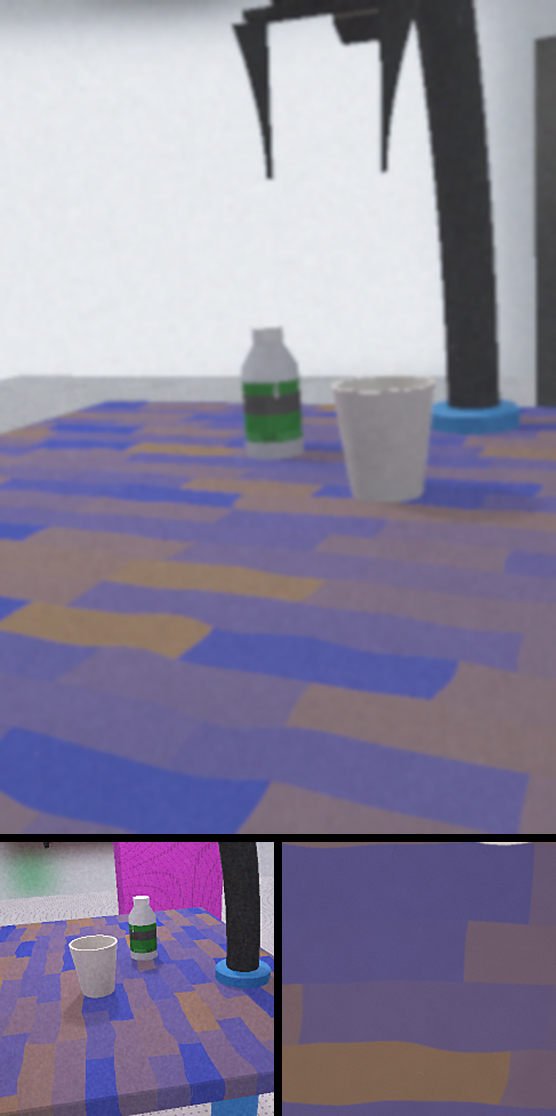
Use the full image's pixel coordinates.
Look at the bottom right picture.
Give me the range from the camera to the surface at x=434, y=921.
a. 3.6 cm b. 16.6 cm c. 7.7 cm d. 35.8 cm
d. 35.8 cm
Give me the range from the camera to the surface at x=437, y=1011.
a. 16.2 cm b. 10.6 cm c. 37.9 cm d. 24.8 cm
c. 37.9 cm
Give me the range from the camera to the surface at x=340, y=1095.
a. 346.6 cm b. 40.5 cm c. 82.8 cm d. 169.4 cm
b. 40.5 cm
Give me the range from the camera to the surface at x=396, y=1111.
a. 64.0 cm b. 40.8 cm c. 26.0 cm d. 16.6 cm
b. 40.8 cm
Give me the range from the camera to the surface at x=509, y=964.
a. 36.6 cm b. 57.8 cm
a. 36.6 cm
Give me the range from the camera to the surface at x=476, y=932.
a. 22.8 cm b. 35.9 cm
b. 35.9 cm
